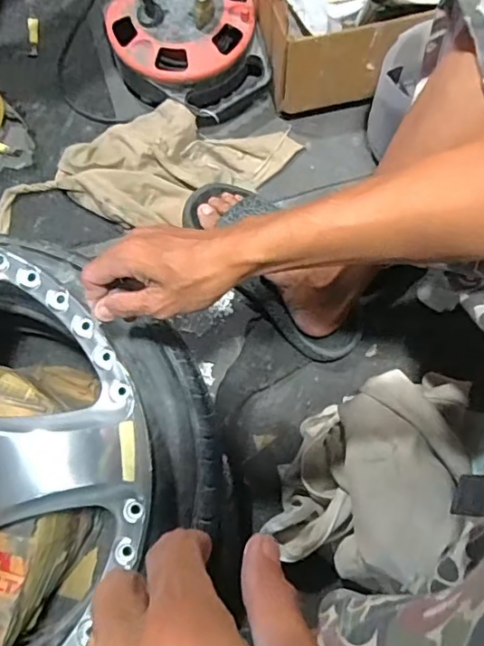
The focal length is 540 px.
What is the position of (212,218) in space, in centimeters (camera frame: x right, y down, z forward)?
(-3.8, -13.3, 69.1)

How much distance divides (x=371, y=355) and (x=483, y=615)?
1.578 ft

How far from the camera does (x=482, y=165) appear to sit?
0.34 meters

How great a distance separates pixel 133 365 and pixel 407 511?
31.8 cm

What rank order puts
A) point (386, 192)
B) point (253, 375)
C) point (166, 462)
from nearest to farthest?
point (386, 192), point (166, 462), point (253, 375)

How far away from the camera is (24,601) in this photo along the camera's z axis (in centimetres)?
46.1

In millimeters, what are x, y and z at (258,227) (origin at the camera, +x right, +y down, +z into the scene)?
(12, -71, 406)

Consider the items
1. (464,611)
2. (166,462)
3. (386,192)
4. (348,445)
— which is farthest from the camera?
(348,445)

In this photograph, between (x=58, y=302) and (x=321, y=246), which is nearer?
(x=321, y=246)

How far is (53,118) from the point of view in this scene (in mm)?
804

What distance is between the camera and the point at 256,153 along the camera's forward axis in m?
0.78

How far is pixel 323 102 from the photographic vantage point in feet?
2.52

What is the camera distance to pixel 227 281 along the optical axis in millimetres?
411

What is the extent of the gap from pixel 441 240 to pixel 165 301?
205 millimetres

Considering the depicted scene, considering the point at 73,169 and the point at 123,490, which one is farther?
the point at 73,169

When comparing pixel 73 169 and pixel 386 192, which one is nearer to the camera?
pixel 386 192

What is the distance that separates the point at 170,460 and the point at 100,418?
0.344 ft

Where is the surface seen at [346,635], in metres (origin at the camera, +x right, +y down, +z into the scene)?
(0.063, 0.189, 0.327)

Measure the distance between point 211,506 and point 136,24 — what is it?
63.9 cm

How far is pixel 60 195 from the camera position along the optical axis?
766mm

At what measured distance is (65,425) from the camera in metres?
0.43

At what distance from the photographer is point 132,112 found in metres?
0.82

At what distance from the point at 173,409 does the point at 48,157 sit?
46.9cm
